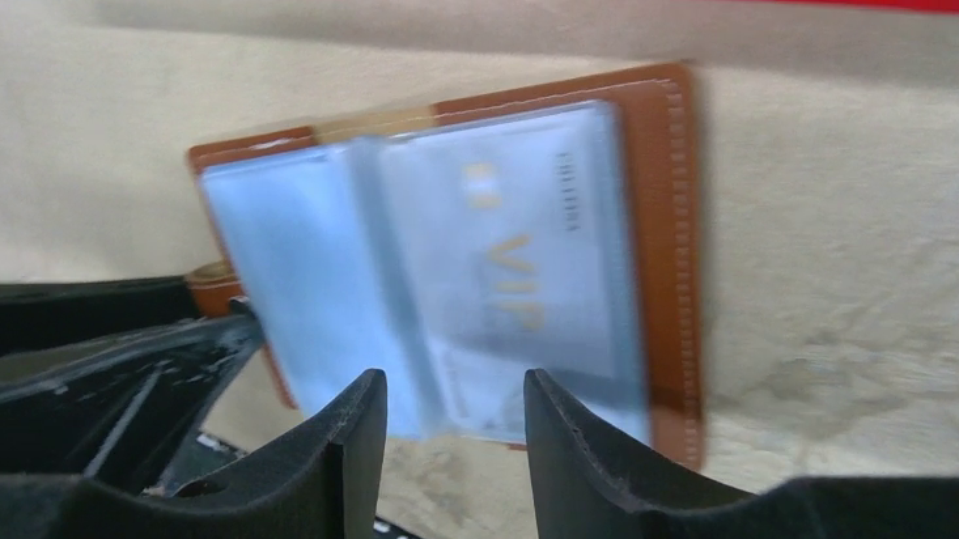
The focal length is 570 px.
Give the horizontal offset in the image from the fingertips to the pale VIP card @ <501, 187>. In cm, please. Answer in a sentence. Compared with the fingertips, the pale VIP card @ <501, 187> sits off to the side by 1.1 cm to the right.
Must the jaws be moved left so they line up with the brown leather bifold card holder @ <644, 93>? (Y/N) N
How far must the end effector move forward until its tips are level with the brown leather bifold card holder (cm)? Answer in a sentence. The axial distance from the jaws to the brown leather bifold card holder is 2.8 cm.
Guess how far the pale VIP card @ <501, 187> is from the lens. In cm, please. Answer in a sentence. The pale VIP card @ <501, 187> lies at roughly 13.3 cm from the camera.
